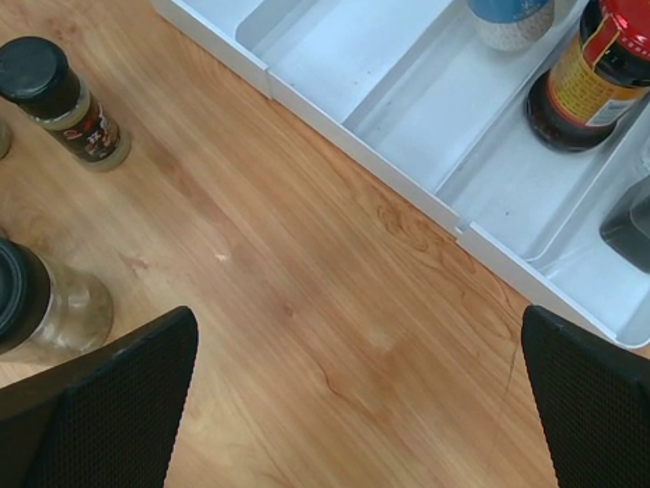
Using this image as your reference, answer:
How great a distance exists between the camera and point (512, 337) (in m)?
0.368

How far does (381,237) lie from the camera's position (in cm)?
38.8

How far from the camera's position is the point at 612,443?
0.095m

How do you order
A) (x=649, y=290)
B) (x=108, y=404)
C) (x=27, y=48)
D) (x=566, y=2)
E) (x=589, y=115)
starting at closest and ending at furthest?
(x=108, y=404) < (x=27, y=48) < (x=589, y=115) < (x=649, y=290) < (x=566, y=2)

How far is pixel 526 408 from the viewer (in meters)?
0.356

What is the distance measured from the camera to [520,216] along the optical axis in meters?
0.385

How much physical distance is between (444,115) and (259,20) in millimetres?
153

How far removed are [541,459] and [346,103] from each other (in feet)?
0.938

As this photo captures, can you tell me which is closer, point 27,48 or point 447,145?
point 27,48

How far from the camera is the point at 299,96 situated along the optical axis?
14.70 inches

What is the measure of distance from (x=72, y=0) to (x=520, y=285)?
40.5cm

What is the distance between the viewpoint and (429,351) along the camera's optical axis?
0.367m

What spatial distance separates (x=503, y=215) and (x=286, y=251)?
15.8 cm

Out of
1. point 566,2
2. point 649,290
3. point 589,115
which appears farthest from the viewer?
point 566,2

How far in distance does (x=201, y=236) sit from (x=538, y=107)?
10.10 inches

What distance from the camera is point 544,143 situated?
399mm

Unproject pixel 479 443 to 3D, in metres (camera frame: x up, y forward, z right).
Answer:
(-0.132, 0.351, 0.103)

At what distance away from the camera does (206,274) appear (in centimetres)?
38.3

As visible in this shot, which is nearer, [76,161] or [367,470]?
[367,470]

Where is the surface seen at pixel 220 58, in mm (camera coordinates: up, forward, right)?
(140, 417, -78)

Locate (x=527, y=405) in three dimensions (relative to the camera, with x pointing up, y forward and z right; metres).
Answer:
(-0.110, 0.356, 0.137)

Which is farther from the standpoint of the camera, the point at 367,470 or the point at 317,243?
the point at 317,243

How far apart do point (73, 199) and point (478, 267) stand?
292mm
